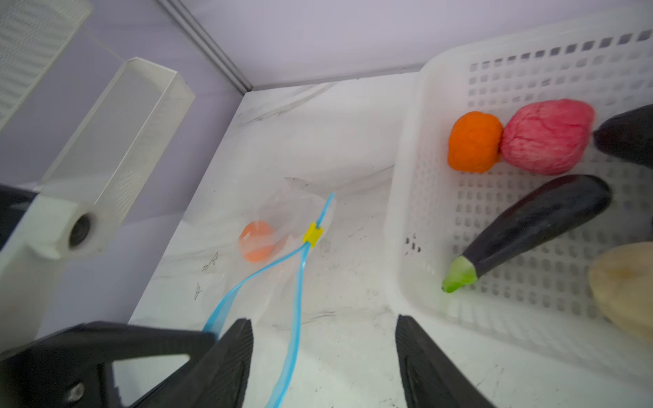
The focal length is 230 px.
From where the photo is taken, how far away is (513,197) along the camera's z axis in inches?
10.40

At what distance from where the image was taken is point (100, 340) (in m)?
0.119

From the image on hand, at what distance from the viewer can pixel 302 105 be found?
19.82 inches

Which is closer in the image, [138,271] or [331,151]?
[331,151]

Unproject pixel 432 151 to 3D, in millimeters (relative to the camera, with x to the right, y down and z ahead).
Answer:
(122, -57, 267)

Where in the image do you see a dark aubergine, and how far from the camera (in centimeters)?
(538, 219), 21.3 centimeters

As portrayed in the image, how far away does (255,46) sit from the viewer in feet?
1.729

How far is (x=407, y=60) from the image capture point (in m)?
0.415

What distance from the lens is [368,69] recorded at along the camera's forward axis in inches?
18.34

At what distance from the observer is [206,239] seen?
1.591ft

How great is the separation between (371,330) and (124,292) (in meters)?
0.588

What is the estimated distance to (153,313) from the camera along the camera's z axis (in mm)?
474

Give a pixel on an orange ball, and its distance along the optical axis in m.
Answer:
(474, 141), 0.248 m

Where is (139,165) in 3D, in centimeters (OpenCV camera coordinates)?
(-32.9, -6.4, 39.5)

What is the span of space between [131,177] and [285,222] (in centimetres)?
27.4

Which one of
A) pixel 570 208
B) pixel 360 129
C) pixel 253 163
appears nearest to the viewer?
pixel 570 208

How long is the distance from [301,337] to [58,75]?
0.574m

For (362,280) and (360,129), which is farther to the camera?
(360,129)

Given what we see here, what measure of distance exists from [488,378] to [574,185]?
0.182 metres
